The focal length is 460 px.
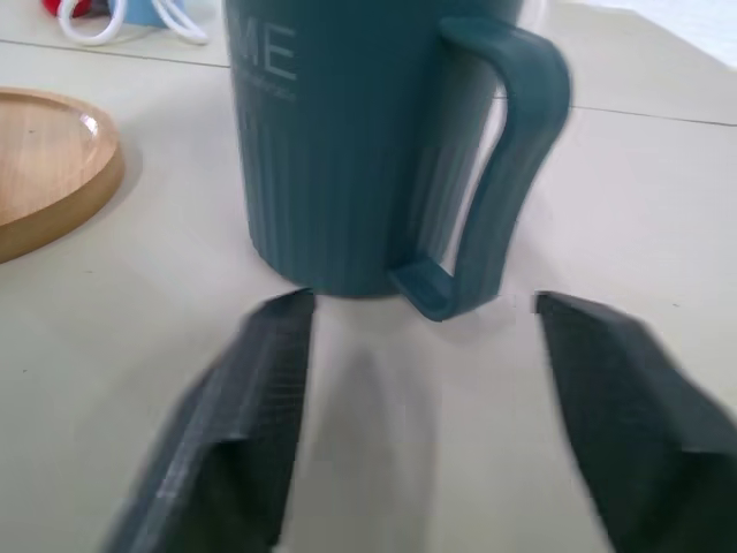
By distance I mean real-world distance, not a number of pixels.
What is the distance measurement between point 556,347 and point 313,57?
0.271ft

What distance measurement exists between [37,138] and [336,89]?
159 millimetres

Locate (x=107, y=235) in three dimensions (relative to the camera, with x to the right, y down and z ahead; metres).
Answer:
(-0.099, -0.016, 0.176)

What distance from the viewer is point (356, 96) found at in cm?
10.8

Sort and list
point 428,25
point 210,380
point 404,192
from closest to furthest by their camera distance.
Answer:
point 210,380, point 428,25, point 404,192

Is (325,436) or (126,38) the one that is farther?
(126,38)

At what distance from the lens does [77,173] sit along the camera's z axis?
178 mm

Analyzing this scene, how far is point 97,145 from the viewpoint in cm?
19.2

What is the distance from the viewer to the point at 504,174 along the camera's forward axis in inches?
3.93

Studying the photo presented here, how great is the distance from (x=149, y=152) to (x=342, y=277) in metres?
0.141

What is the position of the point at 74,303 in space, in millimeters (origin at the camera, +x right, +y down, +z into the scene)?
(-95, 9, 149)

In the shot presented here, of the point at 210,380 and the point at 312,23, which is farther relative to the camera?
the point at 312,23

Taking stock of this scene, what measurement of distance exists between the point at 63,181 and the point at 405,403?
15.3 cm

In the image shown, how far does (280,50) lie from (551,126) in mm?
63

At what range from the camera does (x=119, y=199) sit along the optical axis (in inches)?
7.63

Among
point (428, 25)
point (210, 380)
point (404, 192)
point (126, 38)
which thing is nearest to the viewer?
point (210, 380)

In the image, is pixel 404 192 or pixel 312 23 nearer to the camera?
pixel 312 23

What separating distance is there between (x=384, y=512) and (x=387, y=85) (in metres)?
0.100

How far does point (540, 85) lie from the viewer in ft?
0.293

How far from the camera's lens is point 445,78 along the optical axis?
0.345 feet

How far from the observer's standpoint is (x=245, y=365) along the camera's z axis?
0.217 ft

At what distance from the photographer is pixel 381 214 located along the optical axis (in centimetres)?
13.4

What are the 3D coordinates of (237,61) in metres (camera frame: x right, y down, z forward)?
(-0.032, -0.055, 0.116)
